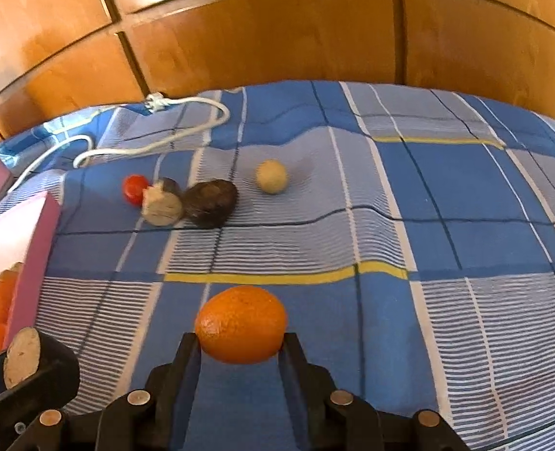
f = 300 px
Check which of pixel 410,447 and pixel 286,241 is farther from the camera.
Pixel 286,241

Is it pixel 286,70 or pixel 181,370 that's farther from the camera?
Pixel 286,70

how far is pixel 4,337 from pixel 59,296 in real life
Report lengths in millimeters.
Around 62 millimetres

